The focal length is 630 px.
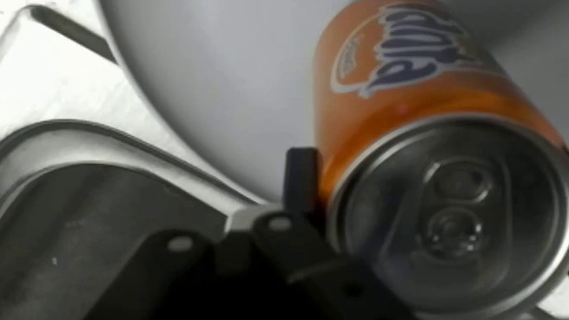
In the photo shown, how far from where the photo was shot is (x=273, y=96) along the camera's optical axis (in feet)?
0.86

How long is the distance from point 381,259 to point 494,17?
0.14 m

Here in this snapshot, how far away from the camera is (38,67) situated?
0.853ft

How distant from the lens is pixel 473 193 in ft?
0.46

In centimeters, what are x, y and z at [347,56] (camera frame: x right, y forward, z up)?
(1.8, 17.5, 2.9)

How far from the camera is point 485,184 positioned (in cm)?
13.7

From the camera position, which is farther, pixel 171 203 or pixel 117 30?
pixel 171 203

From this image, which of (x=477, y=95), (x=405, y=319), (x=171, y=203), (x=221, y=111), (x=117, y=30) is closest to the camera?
(x=405, y=319)

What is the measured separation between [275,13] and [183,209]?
11.6cm

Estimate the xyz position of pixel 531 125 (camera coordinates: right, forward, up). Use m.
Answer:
(0.051, 0.129, 0.007)

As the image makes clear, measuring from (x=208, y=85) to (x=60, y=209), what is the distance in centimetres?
11.1

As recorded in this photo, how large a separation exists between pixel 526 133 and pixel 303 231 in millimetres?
51

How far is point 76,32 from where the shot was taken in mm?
253

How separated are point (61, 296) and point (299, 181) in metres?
0.42

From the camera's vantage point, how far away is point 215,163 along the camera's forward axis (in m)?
0.27

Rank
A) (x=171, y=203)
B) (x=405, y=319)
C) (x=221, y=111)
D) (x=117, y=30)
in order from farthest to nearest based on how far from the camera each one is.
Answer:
(x=171, y=203)
(x=221, y=111)
(x=117, y=30)
(x=405, y=319)

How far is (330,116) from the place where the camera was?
15.8 cm

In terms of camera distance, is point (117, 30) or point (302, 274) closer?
point (302, 274)

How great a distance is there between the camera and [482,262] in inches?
5.67

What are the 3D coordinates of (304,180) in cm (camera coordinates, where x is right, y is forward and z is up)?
(0.5, 14.7, -0.5)

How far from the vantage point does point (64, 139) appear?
0.927 ft

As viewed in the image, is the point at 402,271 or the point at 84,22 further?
the point at 84,22

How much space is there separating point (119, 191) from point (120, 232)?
0.082ft
